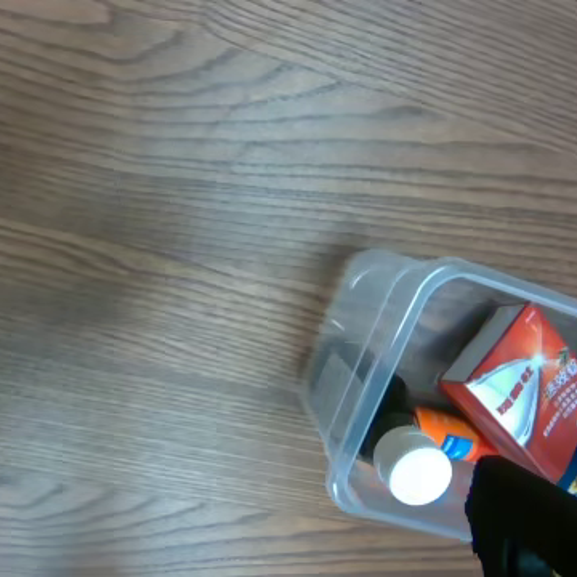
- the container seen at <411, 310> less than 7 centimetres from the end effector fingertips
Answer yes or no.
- No.
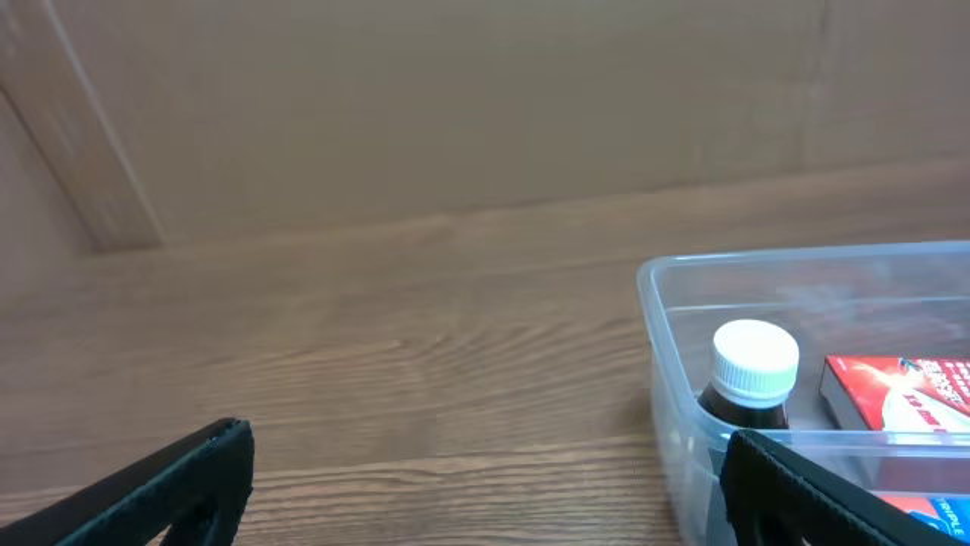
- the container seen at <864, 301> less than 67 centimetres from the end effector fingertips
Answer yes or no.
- Yes.
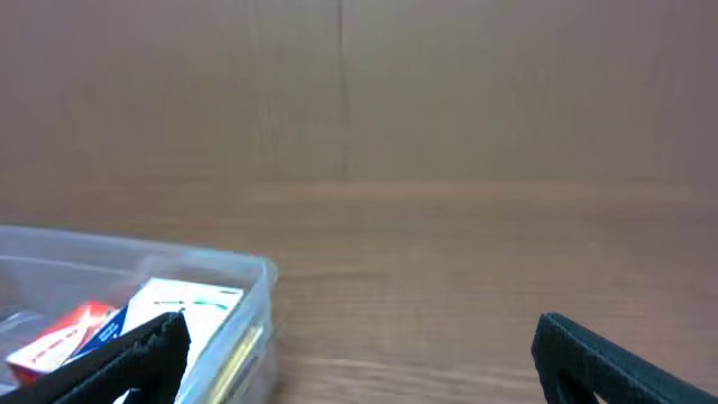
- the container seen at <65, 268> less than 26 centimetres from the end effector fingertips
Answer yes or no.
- No.
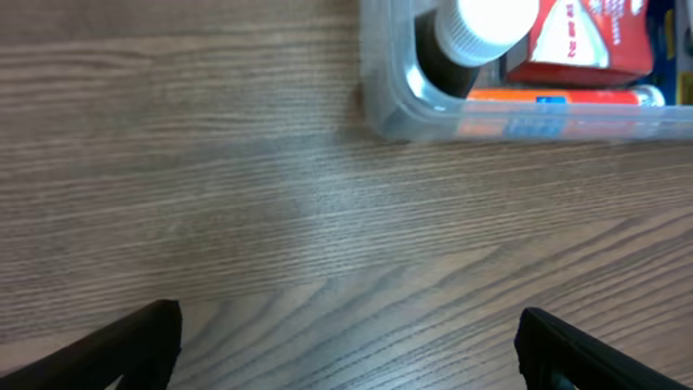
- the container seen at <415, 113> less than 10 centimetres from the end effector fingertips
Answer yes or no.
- Yes.
